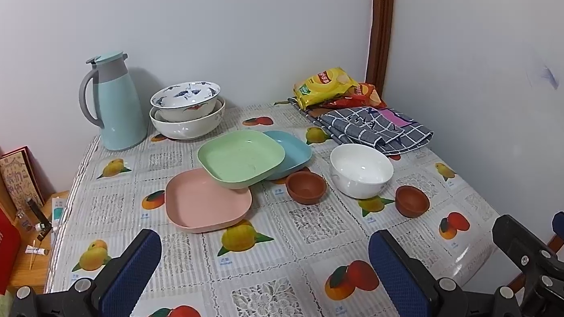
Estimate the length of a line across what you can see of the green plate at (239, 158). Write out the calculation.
Actual size ~ 13.8 cm
Edge pixels: (208, 172), (276, 141)
Size in the image = sqrt((276 - 208)**2 + (172 - 141)**2) = 75 px
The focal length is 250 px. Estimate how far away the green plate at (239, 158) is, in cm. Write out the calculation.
Distance from the camera = focal length * actual size / size in the image = 250 * 13.8 / 75 = 46.0 cm
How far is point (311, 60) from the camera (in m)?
0.76
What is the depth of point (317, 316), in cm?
26.0
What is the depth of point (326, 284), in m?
0.30
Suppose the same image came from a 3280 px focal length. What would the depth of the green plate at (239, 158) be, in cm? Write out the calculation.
Distance from the camera = focal length * actual size / size in the image = 3280 * 13.8 / 75 = 603.5 cm
